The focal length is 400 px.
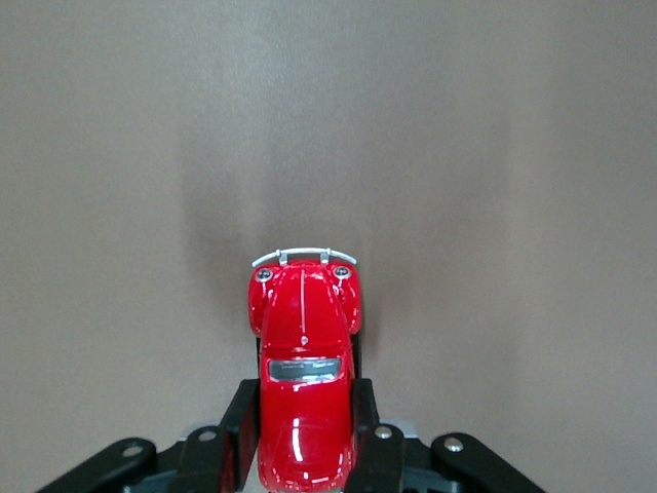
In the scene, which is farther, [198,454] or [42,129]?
[42,129]

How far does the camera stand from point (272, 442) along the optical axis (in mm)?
134

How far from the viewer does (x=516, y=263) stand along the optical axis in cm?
17.0

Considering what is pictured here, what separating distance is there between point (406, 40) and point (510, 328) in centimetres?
12.9

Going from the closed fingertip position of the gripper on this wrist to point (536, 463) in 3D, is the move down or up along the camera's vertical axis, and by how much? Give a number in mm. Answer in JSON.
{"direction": "down", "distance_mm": 35}

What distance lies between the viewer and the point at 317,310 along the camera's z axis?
13.8cm

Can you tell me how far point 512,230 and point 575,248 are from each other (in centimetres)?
2.9

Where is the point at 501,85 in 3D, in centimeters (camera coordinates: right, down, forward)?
(7.0, -6.8, 16.3)

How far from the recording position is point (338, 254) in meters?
0.164

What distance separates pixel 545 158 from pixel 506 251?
0.042 m

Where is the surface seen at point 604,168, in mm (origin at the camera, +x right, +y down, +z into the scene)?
(116, -35, 168)

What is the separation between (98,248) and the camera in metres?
0.163

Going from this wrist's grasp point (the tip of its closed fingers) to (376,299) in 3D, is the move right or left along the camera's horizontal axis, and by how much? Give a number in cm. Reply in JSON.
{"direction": "right", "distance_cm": 2.9}

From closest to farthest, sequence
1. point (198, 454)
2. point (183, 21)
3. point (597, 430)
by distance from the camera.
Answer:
point (198, 454) → point (183, 21) → point (597, 430)

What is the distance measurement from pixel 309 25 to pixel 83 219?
121 millimetres

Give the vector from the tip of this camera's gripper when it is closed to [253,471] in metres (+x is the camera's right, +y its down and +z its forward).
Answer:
(-0.025, 0.037, 0.013)

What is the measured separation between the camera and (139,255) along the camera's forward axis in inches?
6.47

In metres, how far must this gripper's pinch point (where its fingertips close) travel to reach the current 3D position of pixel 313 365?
0.037

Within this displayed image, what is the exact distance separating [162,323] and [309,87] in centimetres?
11.5

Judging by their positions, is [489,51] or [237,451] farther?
[489,51]

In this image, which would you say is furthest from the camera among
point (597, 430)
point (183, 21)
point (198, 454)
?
point (597, 430)

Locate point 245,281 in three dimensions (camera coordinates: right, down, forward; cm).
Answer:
(-3.6, 1.3, 16.8)

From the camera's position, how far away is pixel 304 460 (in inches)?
5.22

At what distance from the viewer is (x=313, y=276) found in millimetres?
140

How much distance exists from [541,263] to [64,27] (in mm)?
217

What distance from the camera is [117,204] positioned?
162mm

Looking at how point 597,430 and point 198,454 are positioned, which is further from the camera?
point 597,430
